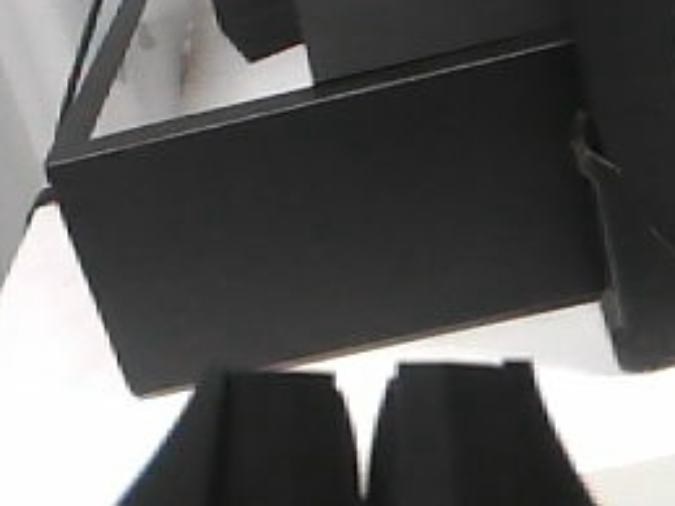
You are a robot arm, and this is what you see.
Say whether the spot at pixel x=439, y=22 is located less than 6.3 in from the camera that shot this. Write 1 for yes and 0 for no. 0
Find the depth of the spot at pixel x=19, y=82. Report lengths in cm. around 107.9 cm
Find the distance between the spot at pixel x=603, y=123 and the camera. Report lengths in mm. around 278 mm
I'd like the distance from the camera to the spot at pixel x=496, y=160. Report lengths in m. around 0.316 m
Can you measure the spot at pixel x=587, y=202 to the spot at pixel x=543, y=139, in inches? around 0.8 in
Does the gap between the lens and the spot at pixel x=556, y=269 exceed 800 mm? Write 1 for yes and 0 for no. 0
